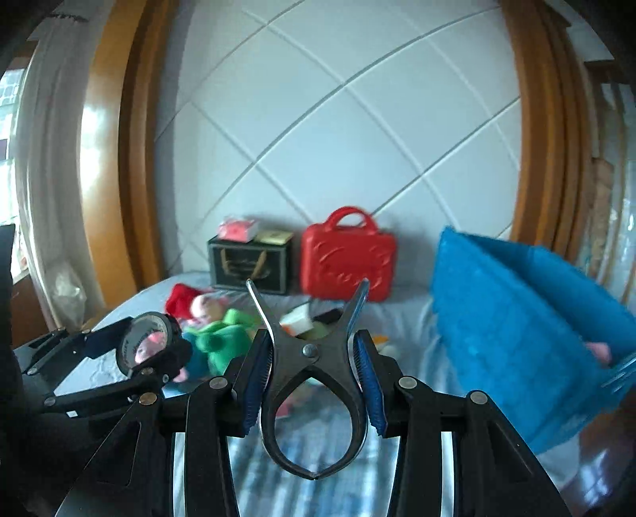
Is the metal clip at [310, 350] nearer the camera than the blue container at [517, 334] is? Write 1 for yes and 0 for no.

1

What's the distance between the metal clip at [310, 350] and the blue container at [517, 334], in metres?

0.330 metres

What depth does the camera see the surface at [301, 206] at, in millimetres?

851 millimetres

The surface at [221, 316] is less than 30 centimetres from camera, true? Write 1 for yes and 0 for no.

0

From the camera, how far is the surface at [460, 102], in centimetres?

63.0 centimetres

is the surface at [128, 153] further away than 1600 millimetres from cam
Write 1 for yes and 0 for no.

0

